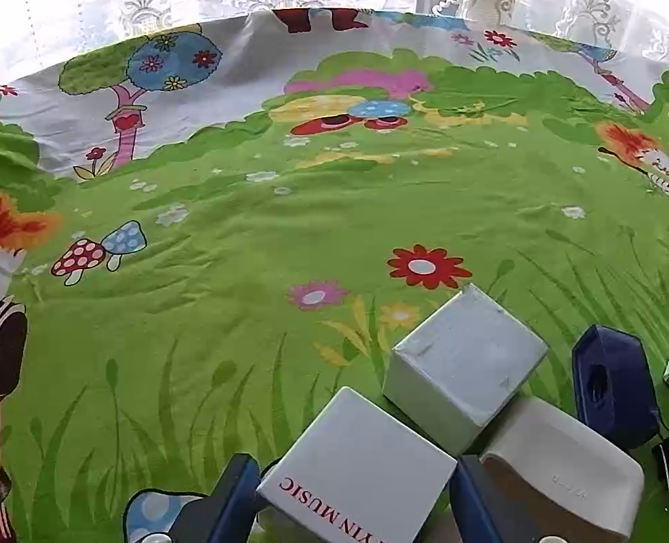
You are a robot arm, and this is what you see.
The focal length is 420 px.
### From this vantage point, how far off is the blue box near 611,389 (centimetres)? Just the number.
13

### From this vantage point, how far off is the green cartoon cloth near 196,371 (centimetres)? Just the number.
17

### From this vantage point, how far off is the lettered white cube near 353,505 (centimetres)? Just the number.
9

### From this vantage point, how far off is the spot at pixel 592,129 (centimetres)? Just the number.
37

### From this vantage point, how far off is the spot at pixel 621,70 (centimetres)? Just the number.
46

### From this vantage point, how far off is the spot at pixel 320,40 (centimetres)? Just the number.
43

